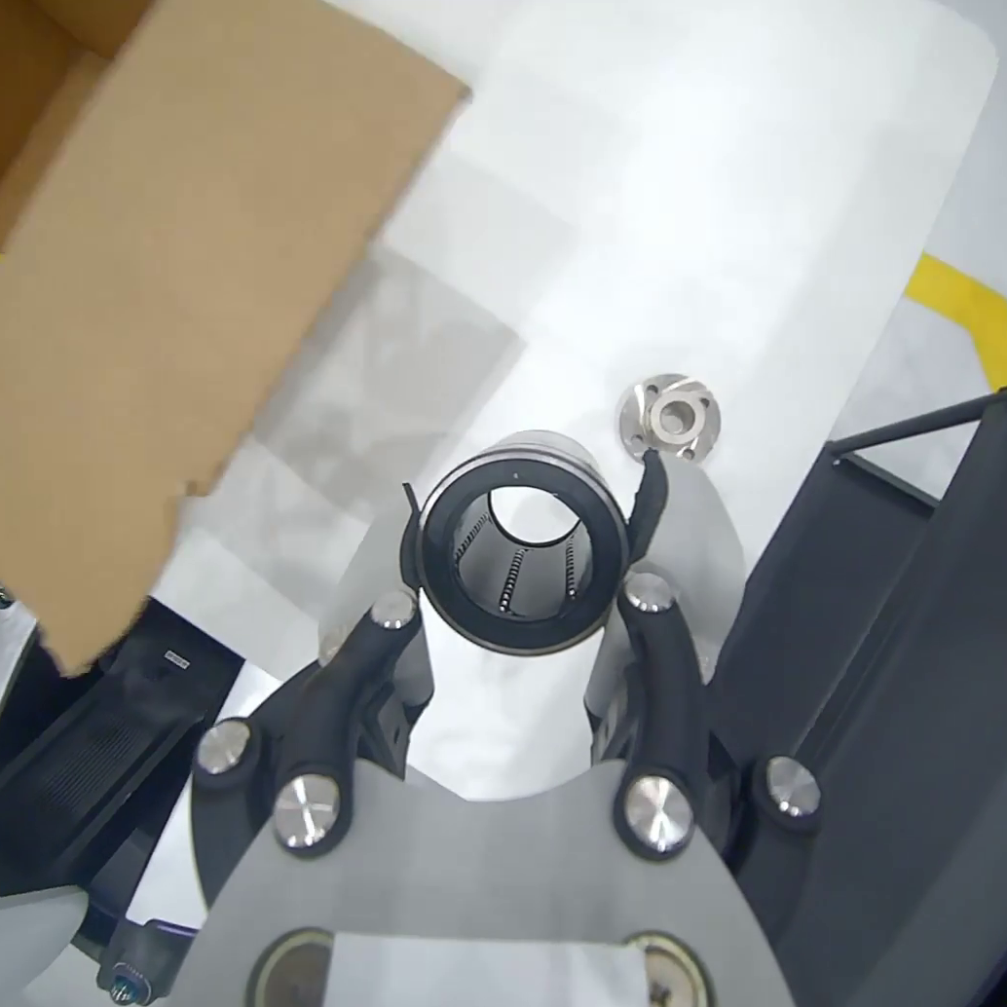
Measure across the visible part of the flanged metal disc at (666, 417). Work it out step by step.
Real size ≈ 5.7 cm
Edge pixels: (619, 414), (721, 421)
Size in the image = √((721 - 619)² + (421 - 414)²) = 102 px
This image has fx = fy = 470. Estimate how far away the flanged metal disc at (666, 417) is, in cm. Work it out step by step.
Depth = focal length · real size / size in the image = 470 · 5.7 / 102 = 26.3 cm
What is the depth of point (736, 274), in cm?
27.4
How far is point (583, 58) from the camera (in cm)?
28.2
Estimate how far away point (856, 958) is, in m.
0.44
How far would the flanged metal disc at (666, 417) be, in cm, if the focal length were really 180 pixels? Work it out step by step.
Depth = focal length · real size / size in the image = 180 · 5.7 / 102 = 10.1 cm
